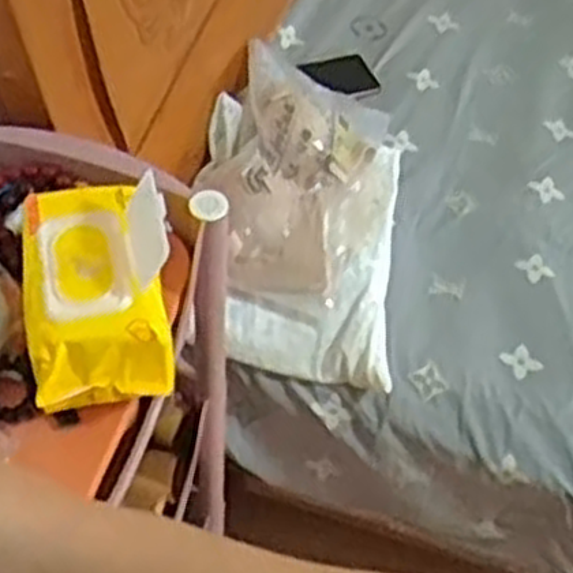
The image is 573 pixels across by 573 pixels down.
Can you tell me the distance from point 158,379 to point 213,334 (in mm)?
249

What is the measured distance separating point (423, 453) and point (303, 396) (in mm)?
153

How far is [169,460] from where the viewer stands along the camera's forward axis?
1.092 m

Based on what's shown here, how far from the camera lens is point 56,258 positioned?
2.532ft

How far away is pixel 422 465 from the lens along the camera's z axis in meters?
1.204

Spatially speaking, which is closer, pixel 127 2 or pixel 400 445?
pixel 127 2

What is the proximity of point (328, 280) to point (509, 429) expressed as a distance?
0.869ft

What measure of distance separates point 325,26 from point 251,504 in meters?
0.713

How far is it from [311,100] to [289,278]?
243 mm

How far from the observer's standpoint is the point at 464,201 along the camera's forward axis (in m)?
1.361

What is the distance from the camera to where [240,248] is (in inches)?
45.40

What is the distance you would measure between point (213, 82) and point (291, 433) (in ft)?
1.435

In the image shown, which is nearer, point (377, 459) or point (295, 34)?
point (377, 459)

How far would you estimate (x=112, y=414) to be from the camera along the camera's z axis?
0.795 metres

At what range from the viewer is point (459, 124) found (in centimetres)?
145.7

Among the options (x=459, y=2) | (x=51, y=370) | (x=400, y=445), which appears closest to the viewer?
(x=51, y=370)

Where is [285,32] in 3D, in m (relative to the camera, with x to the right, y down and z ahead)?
(-0.001, -0.370, 1.475)

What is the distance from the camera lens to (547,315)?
1277 millimetres

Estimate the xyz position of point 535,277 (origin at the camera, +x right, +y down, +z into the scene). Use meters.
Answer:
(0.316, -0.011, 1.299)

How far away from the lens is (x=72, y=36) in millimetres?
934

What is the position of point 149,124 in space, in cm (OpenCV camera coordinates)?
(-14.5, -17.1, 108.1)

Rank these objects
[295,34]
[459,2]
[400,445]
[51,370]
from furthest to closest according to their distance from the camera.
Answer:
[459,2] → [295,34] → [400,445] → [51,370]

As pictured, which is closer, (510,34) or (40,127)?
(40,127)
